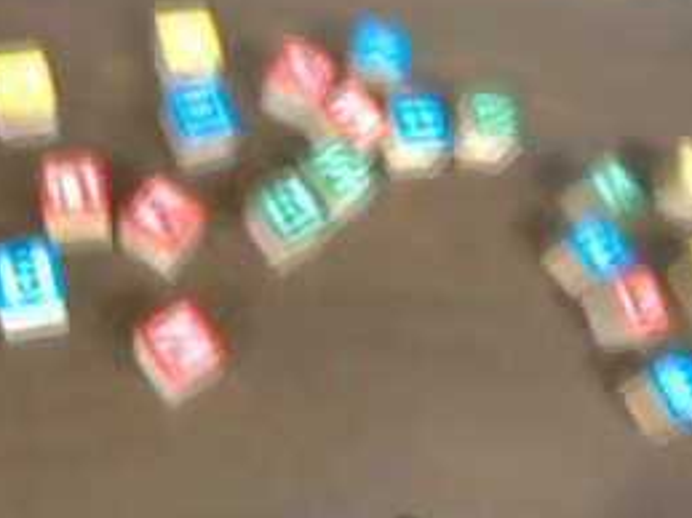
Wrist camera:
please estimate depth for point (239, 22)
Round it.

about 52 cm

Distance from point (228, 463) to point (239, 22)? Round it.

about 26 cm

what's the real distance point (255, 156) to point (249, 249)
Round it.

about 6 cm

